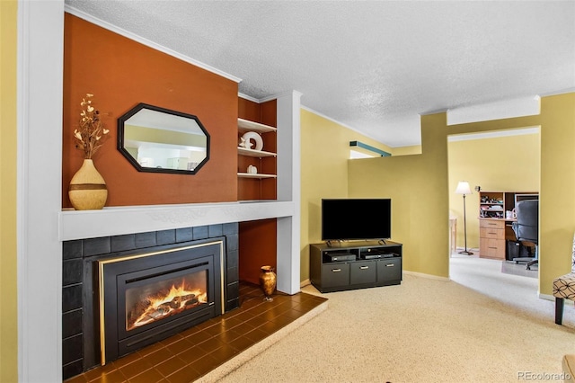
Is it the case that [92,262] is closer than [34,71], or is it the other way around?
[34,71]

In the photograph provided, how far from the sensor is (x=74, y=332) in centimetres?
183

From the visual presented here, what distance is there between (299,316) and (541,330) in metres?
2.29

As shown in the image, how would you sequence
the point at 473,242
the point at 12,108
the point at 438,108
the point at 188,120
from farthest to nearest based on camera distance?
the point at 473,242 → the point at 438,108 → the point at 188,120 → the point at 12,108

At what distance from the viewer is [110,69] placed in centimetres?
207

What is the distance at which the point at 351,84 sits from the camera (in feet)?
10.4

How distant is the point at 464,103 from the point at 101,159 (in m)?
4.25

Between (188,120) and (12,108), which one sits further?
(188,120)

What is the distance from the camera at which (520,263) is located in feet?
16.7

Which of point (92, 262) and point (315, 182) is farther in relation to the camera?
point (315, 182)

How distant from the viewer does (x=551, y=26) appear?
2027 mm

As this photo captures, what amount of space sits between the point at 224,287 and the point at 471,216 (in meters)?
5.72

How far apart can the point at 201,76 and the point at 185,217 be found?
1363 mm

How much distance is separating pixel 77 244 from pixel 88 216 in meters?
0.26

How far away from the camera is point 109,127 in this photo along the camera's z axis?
6.77 ft

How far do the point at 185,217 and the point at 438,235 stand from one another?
366 centimetres

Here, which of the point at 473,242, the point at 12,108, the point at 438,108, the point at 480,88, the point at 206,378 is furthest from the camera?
the point at 473,242

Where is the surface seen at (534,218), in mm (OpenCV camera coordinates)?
(3885, 418, 4422)

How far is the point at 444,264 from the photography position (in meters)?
4.18

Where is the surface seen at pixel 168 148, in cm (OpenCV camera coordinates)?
(-102, -37, 242)

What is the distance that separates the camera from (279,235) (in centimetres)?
353

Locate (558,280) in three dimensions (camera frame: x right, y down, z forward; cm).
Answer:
(271, 88, 280)

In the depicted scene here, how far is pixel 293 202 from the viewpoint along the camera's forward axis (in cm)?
343
